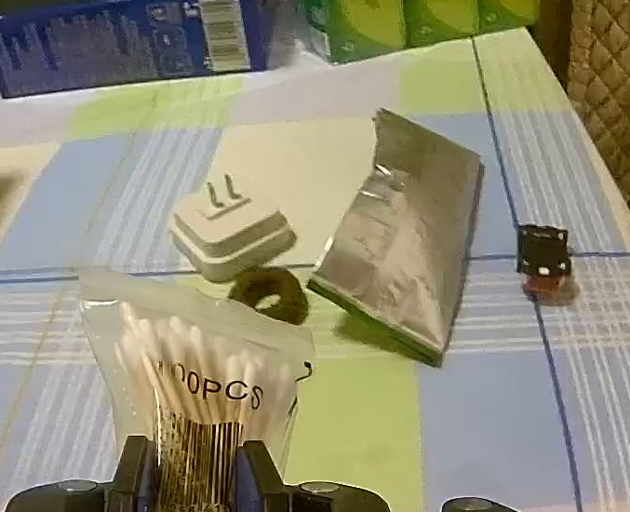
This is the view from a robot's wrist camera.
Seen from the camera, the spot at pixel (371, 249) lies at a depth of 374 mm.
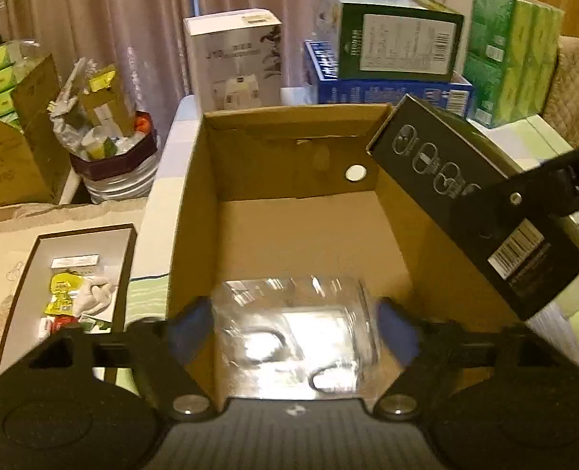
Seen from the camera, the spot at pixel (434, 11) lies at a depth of 412 mm.
